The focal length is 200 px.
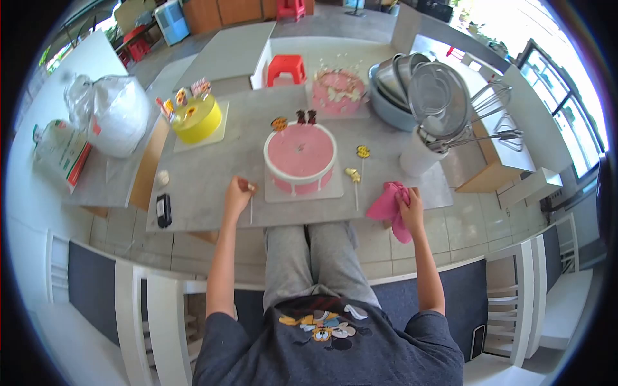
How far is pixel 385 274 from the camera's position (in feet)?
2.919

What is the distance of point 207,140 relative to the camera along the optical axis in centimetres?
58.8

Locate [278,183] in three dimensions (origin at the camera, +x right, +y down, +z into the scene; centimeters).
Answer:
(-8.6, -4.4, 53.0)

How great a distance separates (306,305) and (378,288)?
318mm

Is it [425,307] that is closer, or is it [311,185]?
[425,307]

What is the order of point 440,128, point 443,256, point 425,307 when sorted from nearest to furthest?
1. point 425,307
2. point 440,128
3. point 443,256

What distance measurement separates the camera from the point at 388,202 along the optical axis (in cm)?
48.5

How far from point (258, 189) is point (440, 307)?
1.784ft

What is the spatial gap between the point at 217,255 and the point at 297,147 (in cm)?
30.9

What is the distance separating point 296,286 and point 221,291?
0.201 metres

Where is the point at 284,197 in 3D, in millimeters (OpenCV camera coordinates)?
(-67, -6, 518)

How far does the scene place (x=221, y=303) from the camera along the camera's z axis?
1.046 feet

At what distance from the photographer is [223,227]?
1.320 feet

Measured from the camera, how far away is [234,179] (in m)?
0.472

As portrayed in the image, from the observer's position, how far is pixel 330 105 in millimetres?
574

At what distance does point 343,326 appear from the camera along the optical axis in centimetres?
27.6

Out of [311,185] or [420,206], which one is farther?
[311,185]

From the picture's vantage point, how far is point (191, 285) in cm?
44.2

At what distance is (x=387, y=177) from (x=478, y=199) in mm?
1111

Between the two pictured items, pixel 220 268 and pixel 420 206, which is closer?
pixel 220 268

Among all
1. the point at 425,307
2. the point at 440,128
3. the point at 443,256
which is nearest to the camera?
the point at 425,307

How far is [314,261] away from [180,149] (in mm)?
593

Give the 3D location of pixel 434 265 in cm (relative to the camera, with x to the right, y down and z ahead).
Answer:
(29.0, 15.3, 37.9)
